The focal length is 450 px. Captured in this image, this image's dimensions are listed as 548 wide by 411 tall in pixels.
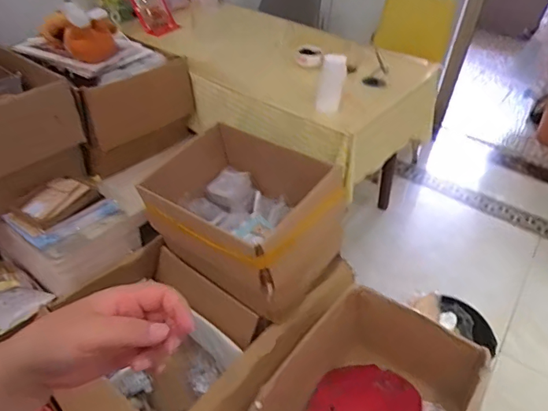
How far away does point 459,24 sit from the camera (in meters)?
2.487

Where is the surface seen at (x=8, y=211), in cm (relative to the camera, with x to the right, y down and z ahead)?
(-78.9, 1.7, 133.5)

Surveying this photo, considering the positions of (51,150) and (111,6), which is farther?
(111,6)

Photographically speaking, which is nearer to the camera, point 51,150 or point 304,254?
point 304,254

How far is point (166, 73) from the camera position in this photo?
143.6cm

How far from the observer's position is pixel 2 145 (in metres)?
1.315

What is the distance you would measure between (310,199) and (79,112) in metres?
0.776

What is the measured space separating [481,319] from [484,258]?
2.435ft

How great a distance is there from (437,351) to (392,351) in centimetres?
12.7

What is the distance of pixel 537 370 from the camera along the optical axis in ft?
5.425

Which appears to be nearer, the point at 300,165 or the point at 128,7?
the point at 300,165

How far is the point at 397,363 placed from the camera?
4.344 ft

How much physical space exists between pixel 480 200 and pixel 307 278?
1513 mm

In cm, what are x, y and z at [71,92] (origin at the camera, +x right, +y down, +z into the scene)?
(-59.7, -33.3, 131.7)

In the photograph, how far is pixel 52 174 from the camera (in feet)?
4.636

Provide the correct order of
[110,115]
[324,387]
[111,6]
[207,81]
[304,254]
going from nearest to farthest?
[304,254], [324,387], [110,115], [207,81], [111,6]

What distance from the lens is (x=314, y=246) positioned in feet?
3.801

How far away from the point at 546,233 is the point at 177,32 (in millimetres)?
1968

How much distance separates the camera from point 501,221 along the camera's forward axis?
7.164 feet

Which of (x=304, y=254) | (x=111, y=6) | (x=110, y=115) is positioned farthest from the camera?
(x=111, y=6)

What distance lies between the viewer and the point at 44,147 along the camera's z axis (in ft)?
4.491

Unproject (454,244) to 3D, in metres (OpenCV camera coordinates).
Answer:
(0.867, 0.185, 2.130)

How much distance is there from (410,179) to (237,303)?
4.918 ft
